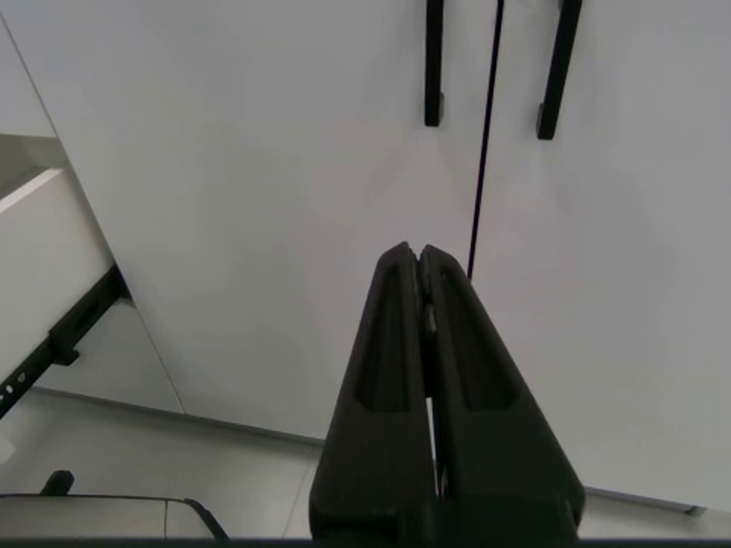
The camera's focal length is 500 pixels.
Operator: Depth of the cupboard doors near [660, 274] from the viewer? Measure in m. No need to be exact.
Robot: About 0.40 m
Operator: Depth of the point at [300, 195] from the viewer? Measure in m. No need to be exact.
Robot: About 0.44 m
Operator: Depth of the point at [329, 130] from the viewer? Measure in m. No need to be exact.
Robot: About 0.40 m
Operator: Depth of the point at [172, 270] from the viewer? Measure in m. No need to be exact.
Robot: About 0.54 m
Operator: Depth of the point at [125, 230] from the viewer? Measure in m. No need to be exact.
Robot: About 0.52 m
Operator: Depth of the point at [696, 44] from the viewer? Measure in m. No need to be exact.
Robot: About 0.29 m
